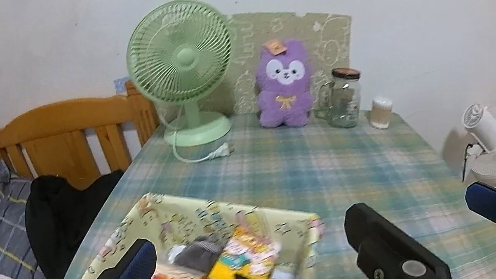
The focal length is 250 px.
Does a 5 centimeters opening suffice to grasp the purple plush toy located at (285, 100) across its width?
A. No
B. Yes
A

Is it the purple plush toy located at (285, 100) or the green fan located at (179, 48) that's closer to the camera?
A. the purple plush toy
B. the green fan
B

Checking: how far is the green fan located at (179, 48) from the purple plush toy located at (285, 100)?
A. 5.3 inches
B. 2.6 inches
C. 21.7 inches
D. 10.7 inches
D

